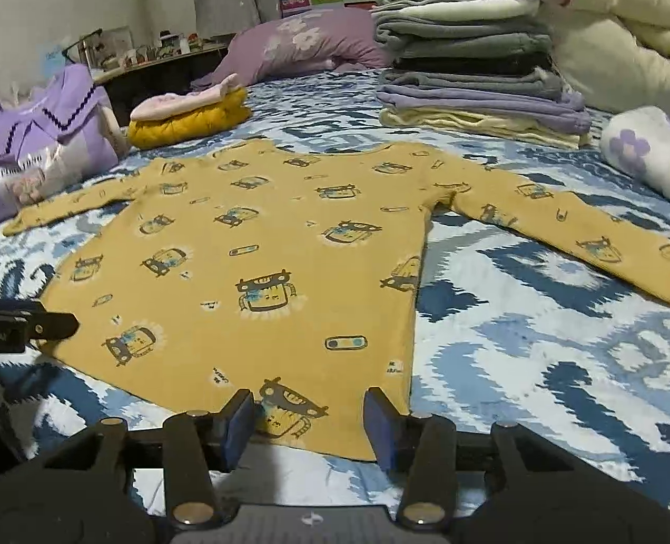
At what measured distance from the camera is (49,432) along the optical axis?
14.2 centimetres

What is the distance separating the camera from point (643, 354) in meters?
0.140

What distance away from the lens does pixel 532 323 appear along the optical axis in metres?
0.167

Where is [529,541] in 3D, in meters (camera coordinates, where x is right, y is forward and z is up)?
(0.030, 0.043, -0.039)

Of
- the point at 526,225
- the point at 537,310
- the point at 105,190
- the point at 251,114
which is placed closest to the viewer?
the point at 537,310

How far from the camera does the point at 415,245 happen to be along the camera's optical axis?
0.221 meters

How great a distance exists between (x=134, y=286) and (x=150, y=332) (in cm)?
5.1

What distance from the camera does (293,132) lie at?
1.673ft

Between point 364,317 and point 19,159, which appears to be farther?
point 19,159

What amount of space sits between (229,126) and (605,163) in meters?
0.545

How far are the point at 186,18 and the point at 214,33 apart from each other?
0.281 meters

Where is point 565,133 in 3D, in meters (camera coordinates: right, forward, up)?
(0.283, 0.403, 0.175)

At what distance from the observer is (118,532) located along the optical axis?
42 millimetres

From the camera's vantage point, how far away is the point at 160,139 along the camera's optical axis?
56.7 cm

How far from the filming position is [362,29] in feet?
3.983

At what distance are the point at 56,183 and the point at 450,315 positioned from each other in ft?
1.827

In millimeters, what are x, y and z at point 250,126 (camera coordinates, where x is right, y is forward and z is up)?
(-129, 585, 234)

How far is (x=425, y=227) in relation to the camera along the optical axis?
24.1 centimetres

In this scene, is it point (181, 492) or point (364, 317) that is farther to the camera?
point (364, 317)

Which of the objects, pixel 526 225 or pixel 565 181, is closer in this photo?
pixel 526 225

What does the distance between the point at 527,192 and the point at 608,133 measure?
7.25 inches

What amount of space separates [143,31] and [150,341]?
2424mm

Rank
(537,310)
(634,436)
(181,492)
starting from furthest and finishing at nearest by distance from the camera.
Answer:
1. (537,310)
2. (634,436)
3. (181,492)
